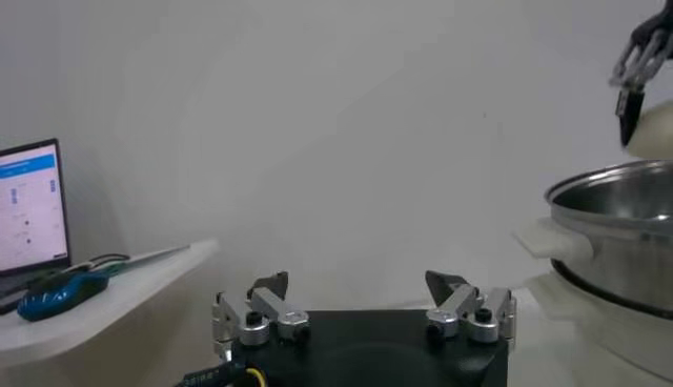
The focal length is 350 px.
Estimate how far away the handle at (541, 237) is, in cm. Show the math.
Actual size ≈ 6.8 cm
Edge pixels: (513, 235), (588, 242)
Size in pixels = √((588 − 513)² + (242 − 235)²) = 75 px
Distance from the camera = focal length × actual size / size in pixels = 350 × 6.8 / 75 = 31.7 cm
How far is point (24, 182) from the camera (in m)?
0.621
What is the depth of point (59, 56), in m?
0.678
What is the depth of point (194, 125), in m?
0.664
